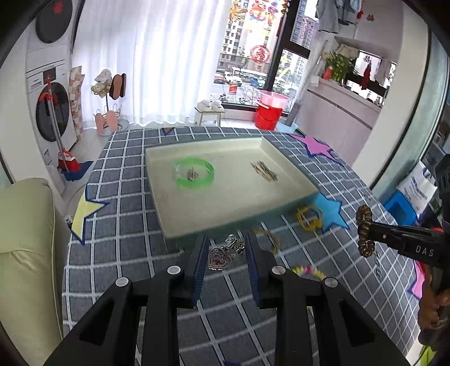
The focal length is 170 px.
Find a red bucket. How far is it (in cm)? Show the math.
Position in the image: (267, 116)
Edge pixels: (256, 114), (278, 121)
Span in pixels = √((278 − 256)² + (121 − 114)²) = 23 px
True span ≈ 26.5 cm
Depth = focal length × true span ÷ span in pixels = 170 × 26.5 ÷ 23 = 195.9 cm
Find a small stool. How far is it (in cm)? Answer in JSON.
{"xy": [197, 111], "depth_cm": 161.7}
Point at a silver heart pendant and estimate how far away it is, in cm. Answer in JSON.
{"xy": [219, 260], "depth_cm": 12.0}
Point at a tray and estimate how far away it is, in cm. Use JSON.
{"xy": [239, 197], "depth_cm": 29.3}
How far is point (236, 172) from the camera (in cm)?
33.9
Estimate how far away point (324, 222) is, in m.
0.29
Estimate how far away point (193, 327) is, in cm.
14.2
